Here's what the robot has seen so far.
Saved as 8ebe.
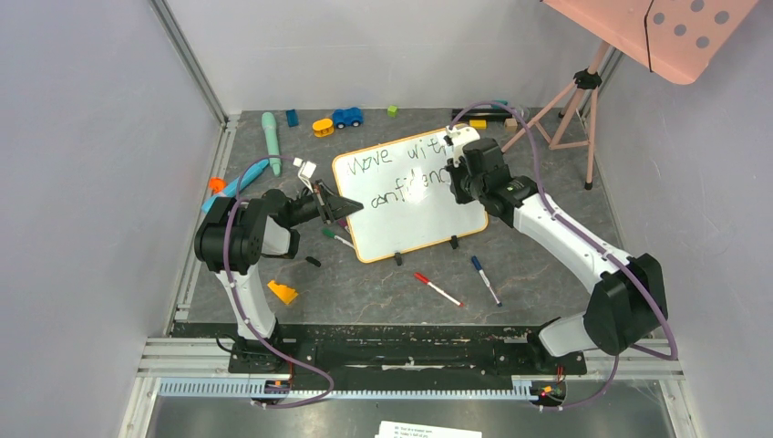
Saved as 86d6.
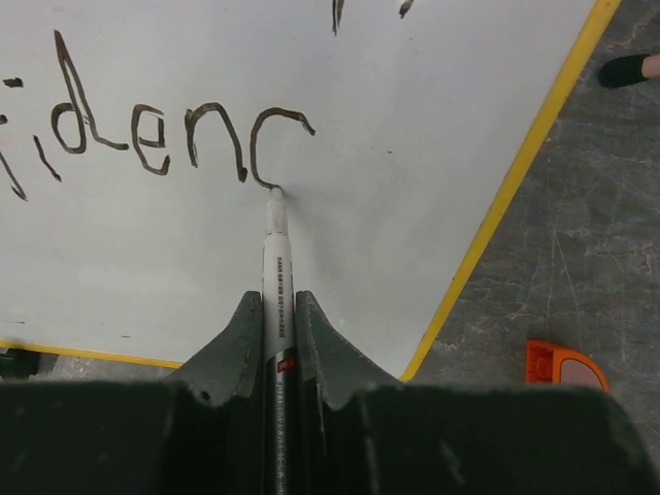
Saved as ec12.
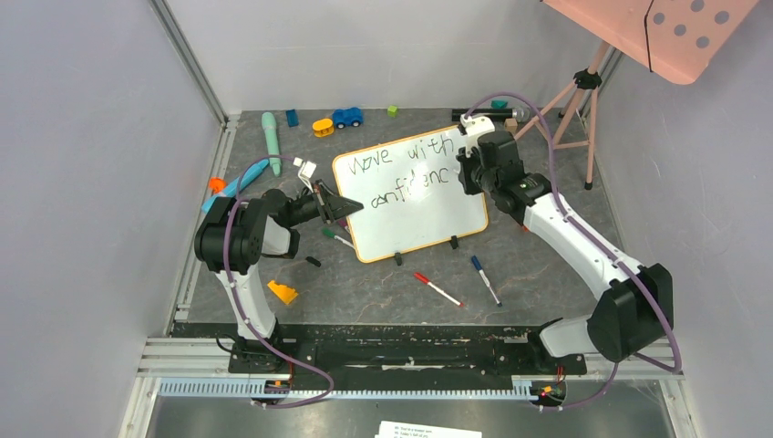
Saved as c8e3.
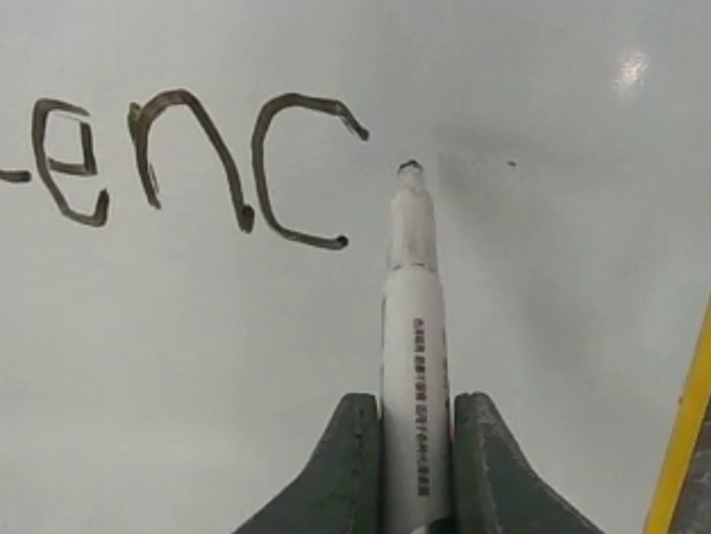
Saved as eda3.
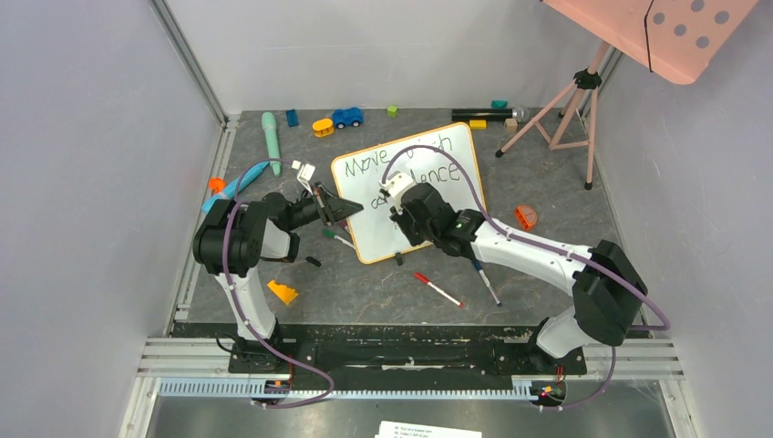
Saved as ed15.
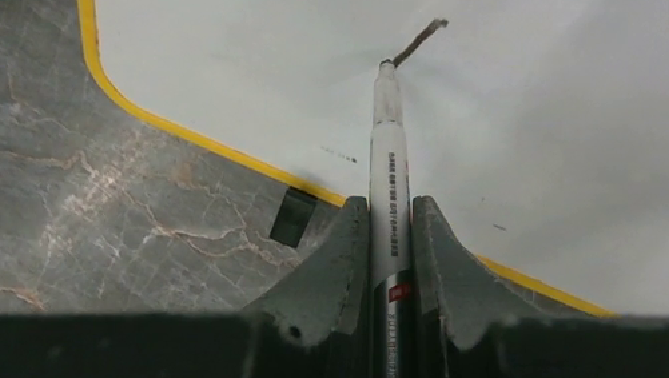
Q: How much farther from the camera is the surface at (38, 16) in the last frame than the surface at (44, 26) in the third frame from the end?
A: 7.5 centimeters
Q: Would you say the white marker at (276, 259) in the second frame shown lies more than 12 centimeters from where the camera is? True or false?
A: true
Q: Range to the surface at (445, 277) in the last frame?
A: 8.9 centimeters
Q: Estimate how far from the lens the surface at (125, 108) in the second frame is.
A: 15.4 centimeters
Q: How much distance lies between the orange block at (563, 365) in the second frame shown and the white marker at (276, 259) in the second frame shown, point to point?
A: 24.1 centimeters
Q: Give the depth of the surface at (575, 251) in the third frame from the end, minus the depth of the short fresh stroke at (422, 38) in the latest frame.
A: 3.3 centimeters
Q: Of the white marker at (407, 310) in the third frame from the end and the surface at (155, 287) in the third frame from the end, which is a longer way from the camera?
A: the surface at (155, 287) in the third frame from the end
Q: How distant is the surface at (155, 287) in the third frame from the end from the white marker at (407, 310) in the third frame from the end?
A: 9.1 centimeters
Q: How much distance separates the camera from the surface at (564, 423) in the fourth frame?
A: 23.7 centimeters
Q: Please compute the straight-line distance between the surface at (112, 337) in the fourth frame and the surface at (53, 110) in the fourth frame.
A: 6.1 centimeters
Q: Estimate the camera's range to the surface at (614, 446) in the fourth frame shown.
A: 24.0 centimeters
